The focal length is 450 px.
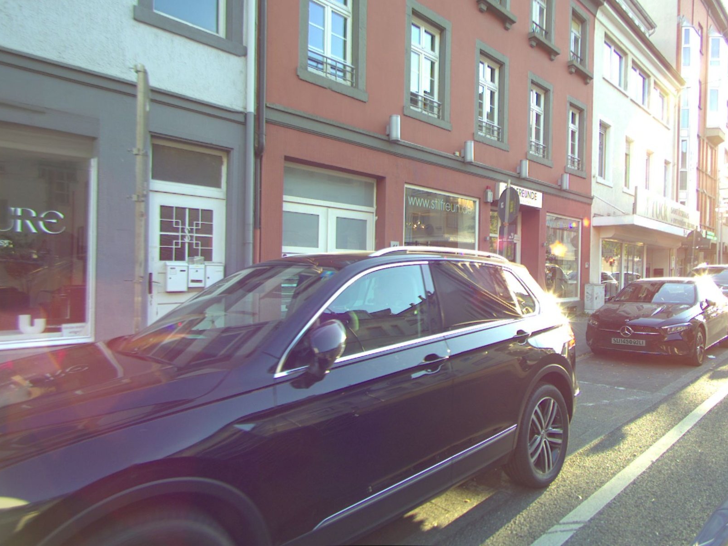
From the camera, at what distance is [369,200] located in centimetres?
855

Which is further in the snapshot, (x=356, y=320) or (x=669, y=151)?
(x=669, y=151)

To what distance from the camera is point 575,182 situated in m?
13.5

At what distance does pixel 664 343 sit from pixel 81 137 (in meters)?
8.82

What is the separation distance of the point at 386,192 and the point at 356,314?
4849mm

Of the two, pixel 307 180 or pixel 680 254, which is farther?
pixel 680 254

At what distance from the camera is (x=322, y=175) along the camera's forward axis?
7.83 meters

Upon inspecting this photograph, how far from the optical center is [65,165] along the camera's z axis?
5246mm

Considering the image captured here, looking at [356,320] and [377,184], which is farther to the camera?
[377,184]

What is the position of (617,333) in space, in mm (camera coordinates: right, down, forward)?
(4492, 1032, 7835)

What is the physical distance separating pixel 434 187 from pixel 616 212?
8033 millimetres

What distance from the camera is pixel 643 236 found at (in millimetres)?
16351

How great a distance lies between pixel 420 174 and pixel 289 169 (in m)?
2.84

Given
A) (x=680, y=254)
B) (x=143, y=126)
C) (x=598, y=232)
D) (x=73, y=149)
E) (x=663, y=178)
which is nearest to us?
(x=143, y=126)

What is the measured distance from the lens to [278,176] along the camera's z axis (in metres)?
6.90

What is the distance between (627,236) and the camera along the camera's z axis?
50.9ft

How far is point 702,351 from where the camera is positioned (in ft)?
24.2

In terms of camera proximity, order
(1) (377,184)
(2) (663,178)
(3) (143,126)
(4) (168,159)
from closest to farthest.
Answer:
(3) (143,126) < (4) (168,159) < (1) (377,184) < (2) (663,178)

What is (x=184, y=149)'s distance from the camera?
621 centimetres

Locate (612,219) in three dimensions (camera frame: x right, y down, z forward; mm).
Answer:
(7960, -1661, 14130)

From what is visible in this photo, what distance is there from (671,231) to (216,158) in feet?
58.3

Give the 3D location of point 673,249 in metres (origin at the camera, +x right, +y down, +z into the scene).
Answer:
(14.31, -1.07, 20.31)

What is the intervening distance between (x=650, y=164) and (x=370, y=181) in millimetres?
16078
